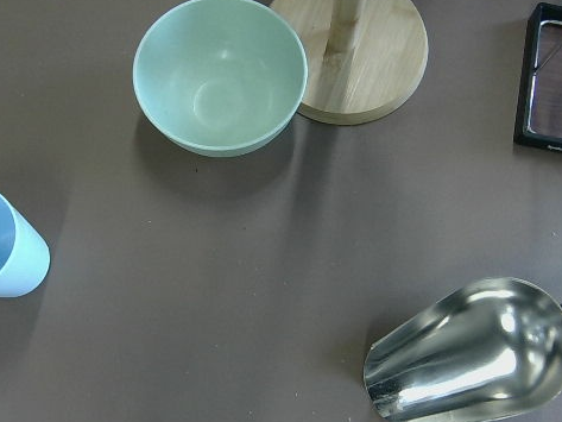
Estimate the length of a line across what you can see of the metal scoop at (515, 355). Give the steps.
True size ≈ 9.5 cm
Edge pixels: (500, 278), (526, 410)
Apparent size = √((526 - 500)² + (410 - 278)²) = 135 px
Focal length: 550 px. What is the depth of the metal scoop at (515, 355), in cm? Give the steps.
Depth = focal length × true size / apparent size = 550 × 9.5 / 135 = 38.7 cm
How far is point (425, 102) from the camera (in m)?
0.482
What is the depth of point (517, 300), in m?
0.402
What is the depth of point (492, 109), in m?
0.480
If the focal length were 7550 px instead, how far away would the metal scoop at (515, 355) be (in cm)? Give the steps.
Depth = focal length × true size / apparent size = 7550 × 9.5 / 135 = 531.3 cm
